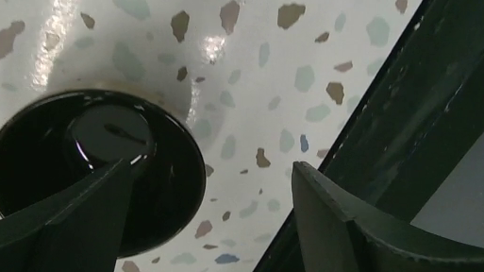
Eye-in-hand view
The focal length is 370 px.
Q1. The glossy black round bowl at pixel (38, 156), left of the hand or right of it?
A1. Looks like left.

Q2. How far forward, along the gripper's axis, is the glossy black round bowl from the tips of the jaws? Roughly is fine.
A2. The glossy black round bowl is 39 mm ahead.

